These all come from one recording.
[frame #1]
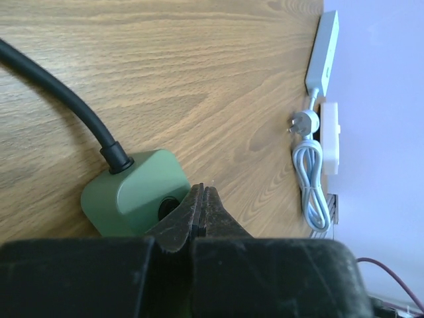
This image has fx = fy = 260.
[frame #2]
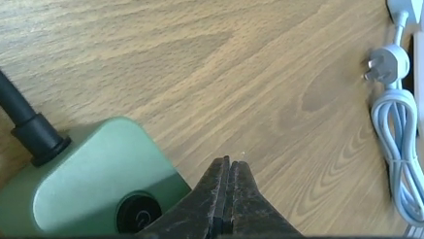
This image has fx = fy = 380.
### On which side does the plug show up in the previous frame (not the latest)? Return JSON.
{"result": "right"}

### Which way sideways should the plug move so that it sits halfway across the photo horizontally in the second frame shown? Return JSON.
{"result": "left"}

